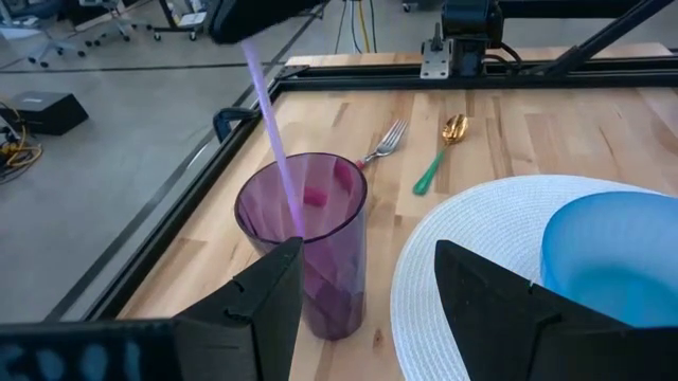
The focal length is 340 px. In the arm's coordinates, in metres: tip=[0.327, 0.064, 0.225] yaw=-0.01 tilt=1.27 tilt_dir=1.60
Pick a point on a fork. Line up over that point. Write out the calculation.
Fork: pixel (387, 146)
Spot straight below the gripper: below the image
Offset right in the image ≈ 0.033 m
Offset up in the image ≈ 0.377 m
Image right, in the arm's axes = (cos(yaw), sin(yaw)) = (cos(-0.01), sin(-0.01)) = (1.000, -0.010)
Image up, in the arm's axes = (-sin(yaw), cos(yaw)) = (0.010, 1.000)
Move = offset right * image right + offset up * image up = 0.033 * (1.000, -0.010) + 0.377 * (0.010, 1.000) = (0.037, 0.377) m
Target = tip + move = (0.327, 0.064) + (0.037, 0.377) = (0.364, 0.441) m
Length of the move = sqrt(0.037^2 + 0.377^2) = 0.379 m
Already lined up (within 0.02 m)? 0.379 >= 0.02, so no
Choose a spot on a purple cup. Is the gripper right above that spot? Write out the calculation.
Purple cup: pixel (328, 179)
Spot straight below the gripper: below the image
Offset right in the image ≈ -0.029 m
Offset up in the image ≈ 0.141 m
Image right, in the arm's axes = (cos(yaw), sin(yaw)) = (cos(-0.01), sin(-0.01)) = (1.000, -0.010)
Image up, in the arm's axes = (-sin(yaw), cos(yaw)) = (0.010, 1.000)
Move = offset right * image right + offset up * image up = -0.029 * (1.000, -0.010) + 0.141 * (0.010, 1.000) = (-0.028, 0.141) m
Target = tip + move = (0.327, 0.064) + (-0.028, 0.141) = (0.299, 0.205) m
Length of the move = sqrt((-0.028)^2 + 0.141^2) = 0.144 m
Lined up (within 0.02 m)? 0.144 >= 0.02, so no
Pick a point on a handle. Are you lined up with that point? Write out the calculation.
Handle: pixel (420, 189)
Spot straight below the gripper: below the image
Offset right in the image ≈ 0.065 m
Offset up in the image ≈ 0.280 m
Image right, in the arm's axes = (cos(yaw), sin(yaw)) = (cos(-0.01), sin(-0.01)) = (1.000, -0.010)
Image up, in the arm's axes = (-sin(yaw), cos(yaw)) = (0.010, 1.000)
Move = offset right * image right + offset up * image up = 0.065 * (1.000, -0.010) + 0.280 * (0.010, 1.000) = (0.068, 0.279) m
Target = tip + move = (0.327, 0.064) + (0.068, 0.279) = (0.395, 0.343) m
Length of the move = sqrt(0.068^2 + 0.279^2) = 0.287 m
Lined up (within 0.02 m)? 0.287 >= 0.02, so no
